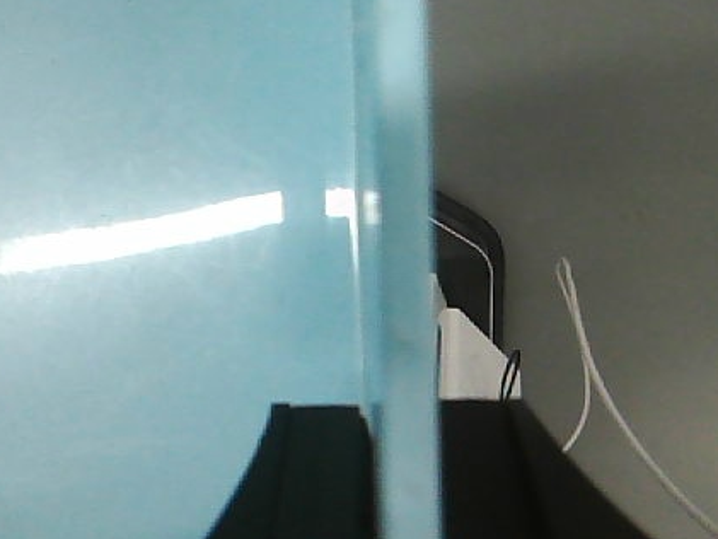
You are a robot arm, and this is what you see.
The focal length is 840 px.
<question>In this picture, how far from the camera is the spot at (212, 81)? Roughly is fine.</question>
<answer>0.17 meters</answer>
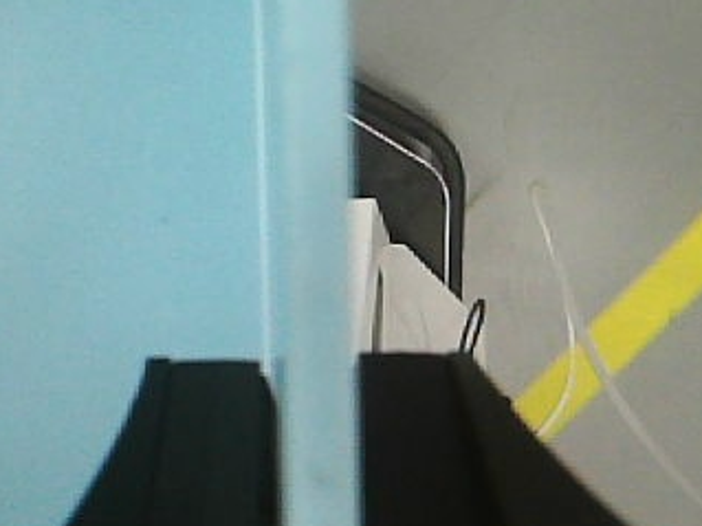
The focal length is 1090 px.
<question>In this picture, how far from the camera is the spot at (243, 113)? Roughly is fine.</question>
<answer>0.20 meters</answer>
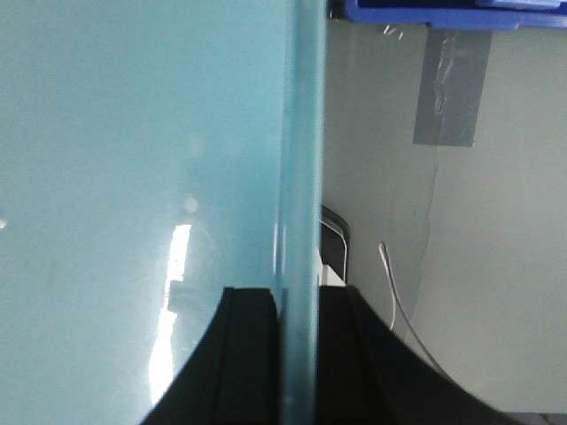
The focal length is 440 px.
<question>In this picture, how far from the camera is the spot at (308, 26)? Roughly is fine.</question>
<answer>0.15 meters</answer>
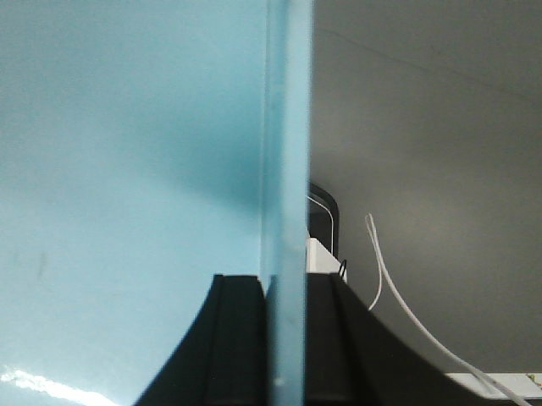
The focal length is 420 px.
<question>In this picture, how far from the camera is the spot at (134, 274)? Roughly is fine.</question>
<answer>0.18 meters</answer>
